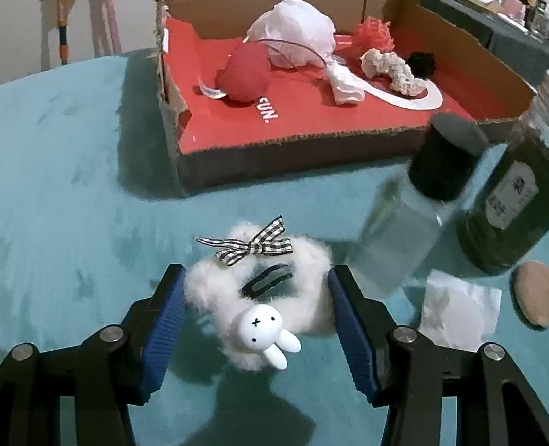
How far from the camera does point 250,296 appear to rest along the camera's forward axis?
0.368 ft

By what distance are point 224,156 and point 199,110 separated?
6.6 cm

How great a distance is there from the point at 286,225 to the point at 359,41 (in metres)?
0.260

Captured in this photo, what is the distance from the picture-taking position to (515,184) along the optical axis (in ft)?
0.462

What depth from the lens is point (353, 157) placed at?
219 millimetres

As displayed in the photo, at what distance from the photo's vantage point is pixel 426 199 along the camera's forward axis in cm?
10.8

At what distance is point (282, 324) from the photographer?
10.6 cm

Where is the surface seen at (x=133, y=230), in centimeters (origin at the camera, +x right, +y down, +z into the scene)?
(-8.4, 0.6, 17.7)

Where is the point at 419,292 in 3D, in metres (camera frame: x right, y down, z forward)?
(0.085, 0.042, 0.171)

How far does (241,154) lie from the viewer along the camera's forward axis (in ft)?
0.583

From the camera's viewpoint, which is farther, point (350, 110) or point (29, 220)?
point (350, 110)

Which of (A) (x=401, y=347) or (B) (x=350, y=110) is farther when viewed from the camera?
(B) (x=350, y=110)

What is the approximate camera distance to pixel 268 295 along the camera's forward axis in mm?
116

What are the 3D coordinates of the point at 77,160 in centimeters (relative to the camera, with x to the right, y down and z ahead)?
(-15.1, -4.5, 20.7)

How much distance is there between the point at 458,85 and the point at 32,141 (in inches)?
18.68

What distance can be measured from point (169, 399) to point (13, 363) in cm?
8.4

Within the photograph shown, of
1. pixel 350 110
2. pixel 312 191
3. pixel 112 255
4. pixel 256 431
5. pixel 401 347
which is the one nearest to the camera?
pixel 401 347

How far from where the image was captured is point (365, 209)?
0.675 feet

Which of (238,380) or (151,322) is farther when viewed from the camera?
(238,380)

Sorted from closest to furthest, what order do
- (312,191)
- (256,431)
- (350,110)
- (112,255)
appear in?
1. (256,431)
2. (112,255)
3. (312,191)
4. (350,110)

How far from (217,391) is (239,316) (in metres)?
0.057

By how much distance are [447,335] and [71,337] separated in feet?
0.638

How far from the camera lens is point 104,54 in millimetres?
966
